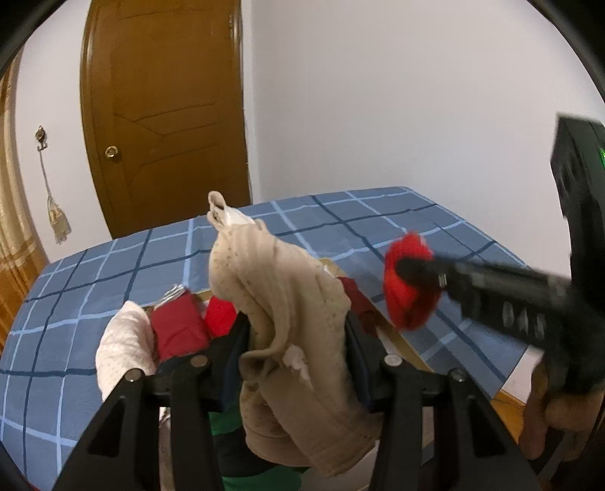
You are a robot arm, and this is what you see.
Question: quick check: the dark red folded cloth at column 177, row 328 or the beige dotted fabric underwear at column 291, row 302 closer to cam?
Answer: the beige dotted fabric underwear

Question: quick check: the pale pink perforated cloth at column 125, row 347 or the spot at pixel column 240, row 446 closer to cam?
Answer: the spot at pixel column 240, row 446

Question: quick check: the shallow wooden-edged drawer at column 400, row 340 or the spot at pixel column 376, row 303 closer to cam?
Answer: the shallow wooden-edged drawer at column 400, row 340

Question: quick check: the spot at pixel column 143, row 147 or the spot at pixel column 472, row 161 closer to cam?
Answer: the spot at pixel column 472, row 161

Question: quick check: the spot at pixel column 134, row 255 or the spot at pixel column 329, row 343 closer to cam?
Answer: the spot at pixel column 329, row 343

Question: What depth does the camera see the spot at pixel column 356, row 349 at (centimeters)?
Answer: 8.5 cm

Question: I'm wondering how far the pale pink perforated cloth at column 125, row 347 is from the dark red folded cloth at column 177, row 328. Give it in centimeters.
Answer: 5.8 cm

